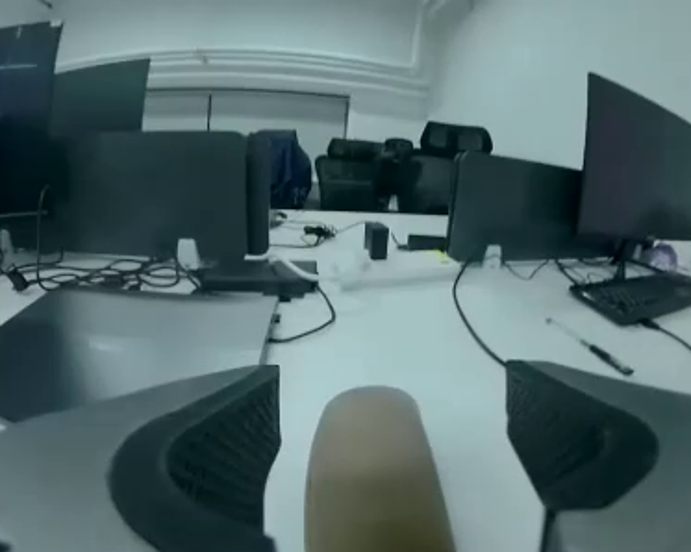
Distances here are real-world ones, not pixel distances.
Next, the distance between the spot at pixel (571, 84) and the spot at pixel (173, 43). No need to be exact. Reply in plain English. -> The actual distance between the spot at pixel (571, 84) and the spot at pixel (173, 43) is close to 388cm.
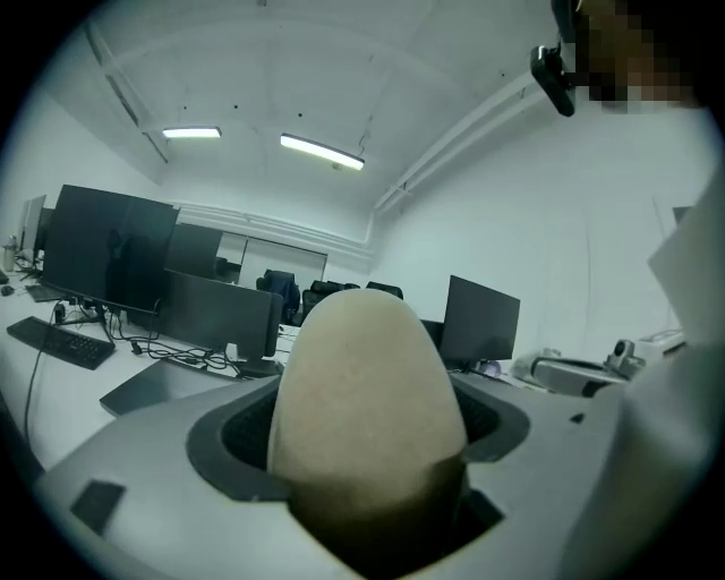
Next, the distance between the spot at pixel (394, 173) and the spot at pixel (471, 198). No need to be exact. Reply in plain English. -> The actual distance between the spot at pixel (394, 173) and the spot at pixel (471, 198) is close to 164cm.
